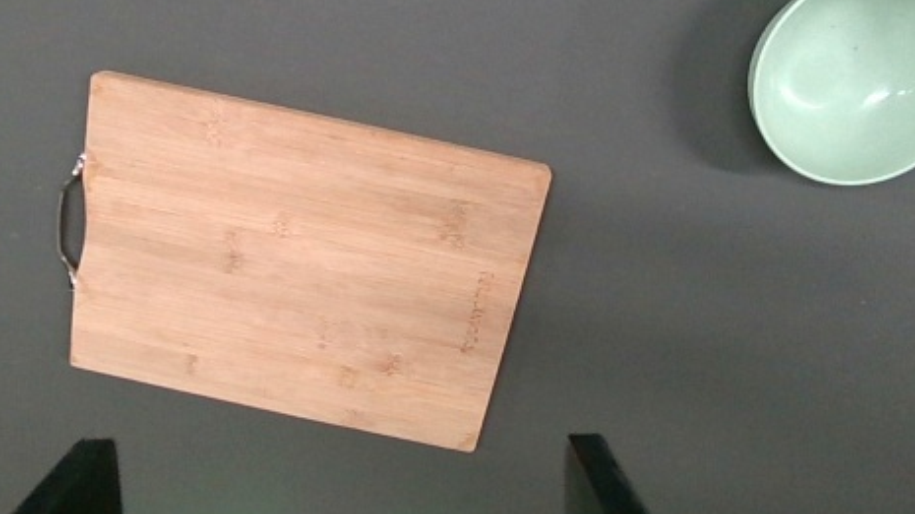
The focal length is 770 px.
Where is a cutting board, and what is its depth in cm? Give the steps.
Location: (294, 262)
Endpoints: (88, 218), (514, 311)
Apparent size = sqrt((514 - 88)^2 + (311 - 218)^2) = 436 px
Real size: about 32.4 cm
Depth = focal length * real size / apparent size = 770 * 32.4 / 436 = 57.2 cm
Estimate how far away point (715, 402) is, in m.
0.588
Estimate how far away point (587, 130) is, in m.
0.534
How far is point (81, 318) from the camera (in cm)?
59.2
